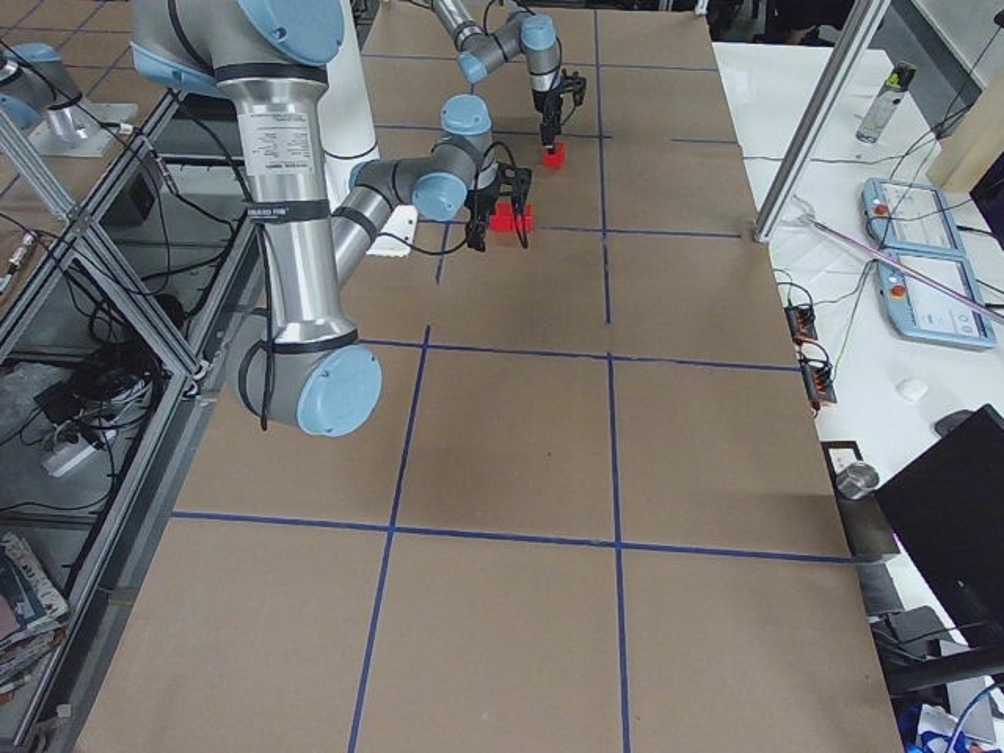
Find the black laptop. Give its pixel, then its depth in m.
(945, 504), 0.857 m
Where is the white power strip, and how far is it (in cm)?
(69, 457), 188.0 cm
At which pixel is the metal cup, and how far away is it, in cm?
(854, 479), 108.6 cm
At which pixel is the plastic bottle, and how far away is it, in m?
(898, 83), 1.721 m
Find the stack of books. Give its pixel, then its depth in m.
(33, 612), 1.532 m
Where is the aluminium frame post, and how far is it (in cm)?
(858, 35), 103.1 cm
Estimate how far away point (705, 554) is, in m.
1.00
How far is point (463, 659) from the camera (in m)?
0.91
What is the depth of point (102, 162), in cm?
165.9
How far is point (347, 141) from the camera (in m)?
1.24
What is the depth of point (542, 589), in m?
0.96
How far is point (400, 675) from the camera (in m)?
0.89
